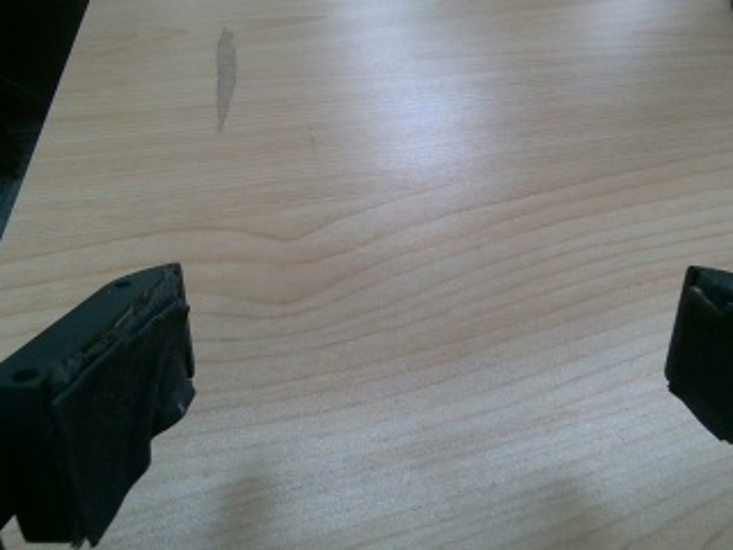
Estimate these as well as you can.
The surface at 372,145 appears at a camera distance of 0.19 m.
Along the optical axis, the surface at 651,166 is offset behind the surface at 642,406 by 0.06 m.
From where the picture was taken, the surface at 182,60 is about 0.24 m away.
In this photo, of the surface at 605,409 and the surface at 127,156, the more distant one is the surface at 127,156.
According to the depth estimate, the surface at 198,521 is 0.11 m from the camera.
